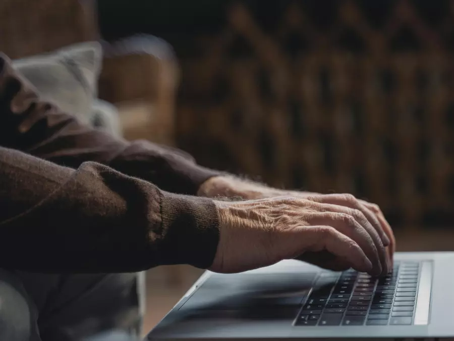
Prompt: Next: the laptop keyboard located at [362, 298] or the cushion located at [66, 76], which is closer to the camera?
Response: Of the laptop keyboard located at [362, 298] and the cushion located at [66, 76], nearest the camera position is the laptop keyboard.

